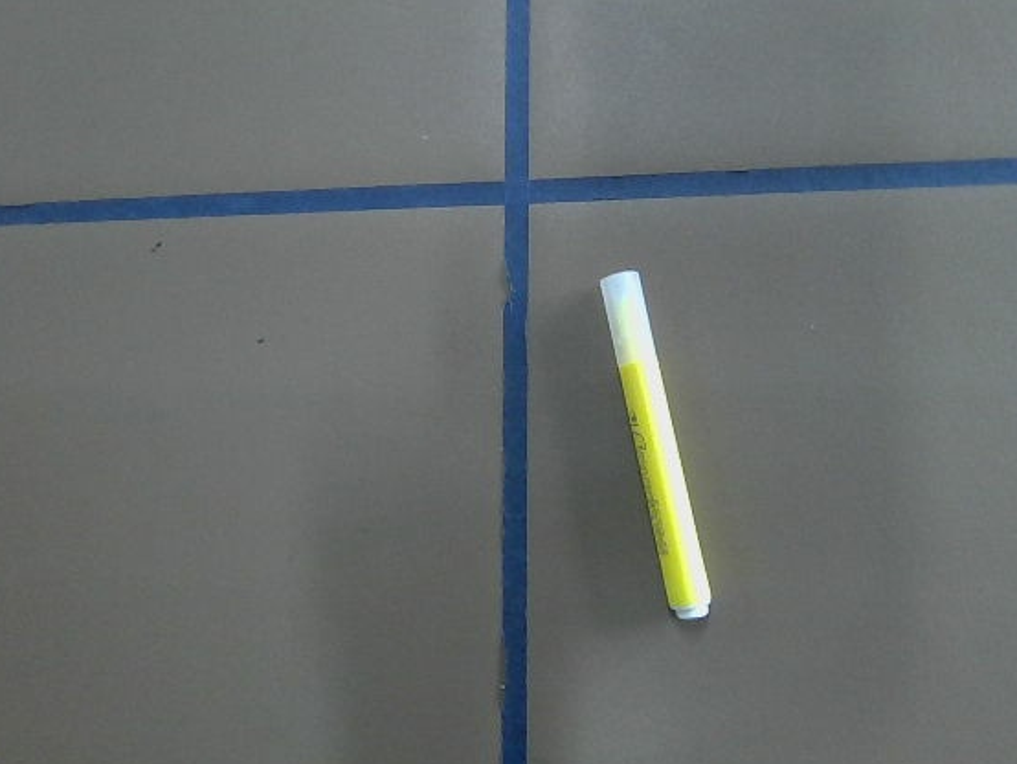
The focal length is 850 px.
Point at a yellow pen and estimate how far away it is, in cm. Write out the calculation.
Position in the image: (658, 449)
Edge pixels: (618, 274), (693, 619)
Span in the image = √((693 - 618)² + (619 - 274)²) = 353 px
Real span ≈ 13.3 cm
Depth = focal length × real span / span in the image = 850 × 13.3 / 353 = 32.0 cm
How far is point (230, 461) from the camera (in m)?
0.359
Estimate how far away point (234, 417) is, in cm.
36.1
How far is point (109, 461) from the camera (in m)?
0.367
